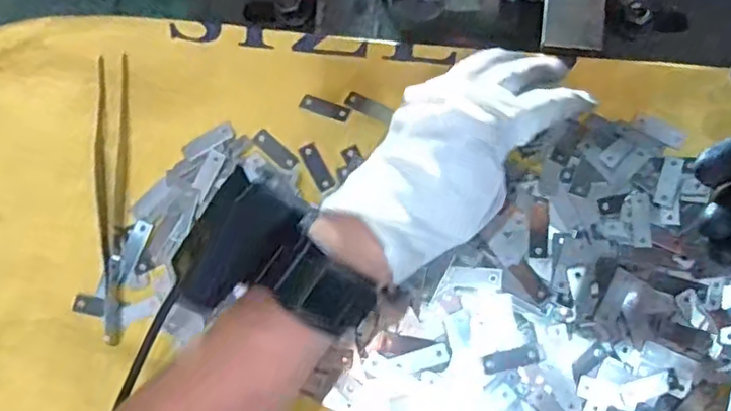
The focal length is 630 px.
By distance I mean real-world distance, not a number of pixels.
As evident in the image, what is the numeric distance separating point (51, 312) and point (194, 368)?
0.513 ft

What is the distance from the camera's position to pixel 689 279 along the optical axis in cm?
35.2

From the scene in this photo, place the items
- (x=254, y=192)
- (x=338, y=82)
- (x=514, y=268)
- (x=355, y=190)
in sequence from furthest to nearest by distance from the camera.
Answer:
(x=338, y=82) → (x=514, y=268) → (x=355, y=190) → (x=254, y=192)

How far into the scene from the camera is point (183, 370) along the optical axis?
32.0cm

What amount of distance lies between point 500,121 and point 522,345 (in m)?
0.137

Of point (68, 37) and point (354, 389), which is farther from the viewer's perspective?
point (68, 37)

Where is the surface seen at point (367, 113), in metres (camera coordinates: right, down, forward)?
(0.004, -0.061, 0.434)

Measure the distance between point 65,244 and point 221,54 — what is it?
15.7 centimetres

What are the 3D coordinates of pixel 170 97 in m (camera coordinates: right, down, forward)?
(-0.126, -0.072, 0.456)

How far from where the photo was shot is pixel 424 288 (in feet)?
1.259

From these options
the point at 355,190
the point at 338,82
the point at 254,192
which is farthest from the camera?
the point at 338,82

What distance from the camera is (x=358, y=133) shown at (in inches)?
16.96

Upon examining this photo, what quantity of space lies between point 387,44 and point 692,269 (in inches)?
9.57

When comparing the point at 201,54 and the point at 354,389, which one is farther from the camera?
the point at 201,54

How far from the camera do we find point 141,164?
0.449 meters

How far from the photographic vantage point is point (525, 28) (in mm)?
422

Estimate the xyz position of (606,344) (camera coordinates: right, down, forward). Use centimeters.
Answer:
(14.6, 8.4, 35.6)

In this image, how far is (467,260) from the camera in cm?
38.0

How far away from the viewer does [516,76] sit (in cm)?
35.2

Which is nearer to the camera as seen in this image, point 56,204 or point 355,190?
point 355,190

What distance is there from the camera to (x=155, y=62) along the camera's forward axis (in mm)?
462

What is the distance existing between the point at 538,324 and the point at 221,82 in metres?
0.265

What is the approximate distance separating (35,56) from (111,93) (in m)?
0.059
